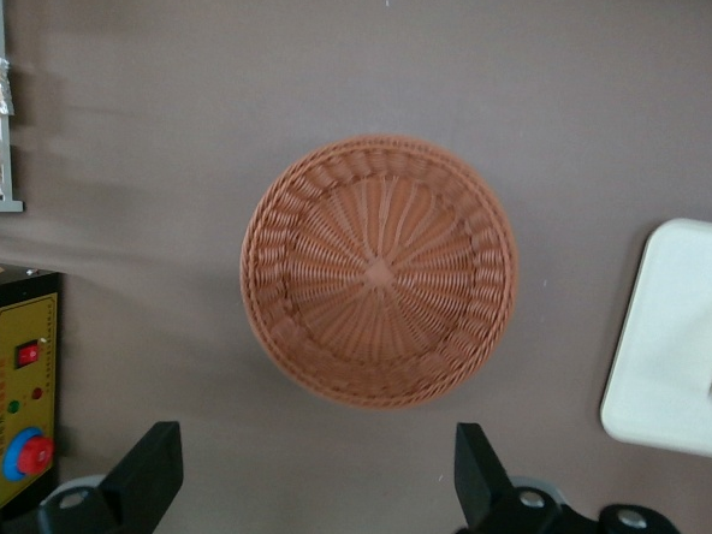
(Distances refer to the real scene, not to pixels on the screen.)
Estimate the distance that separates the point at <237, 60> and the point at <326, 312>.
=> 11.8 inches
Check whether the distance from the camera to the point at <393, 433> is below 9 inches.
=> No
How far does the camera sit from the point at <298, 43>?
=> 20.5 inches
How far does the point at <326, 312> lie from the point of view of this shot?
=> 21.3 inches
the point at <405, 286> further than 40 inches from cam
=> No
